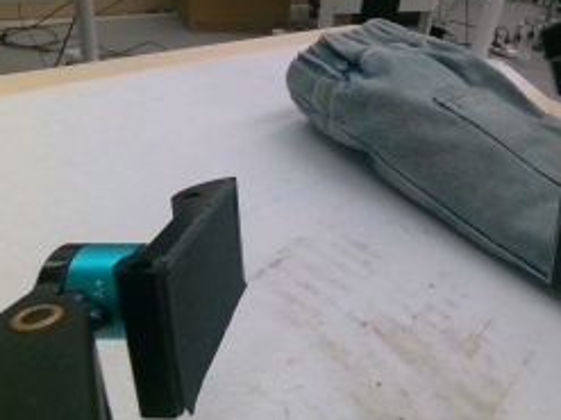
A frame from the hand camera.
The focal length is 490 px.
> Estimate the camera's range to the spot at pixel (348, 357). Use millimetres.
205 mm.
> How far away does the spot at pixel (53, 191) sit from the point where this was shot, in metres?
0.282 m.
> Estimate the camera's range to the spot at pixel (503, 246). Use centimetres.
25.9 cm.
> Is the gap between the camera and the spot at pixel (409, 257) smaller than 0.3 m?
Yes.
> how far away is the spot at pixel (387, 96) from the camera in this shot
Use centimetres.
30.4 cm.
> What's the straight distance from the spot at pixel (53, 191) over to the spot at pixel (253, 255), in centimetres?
11.5 cm.
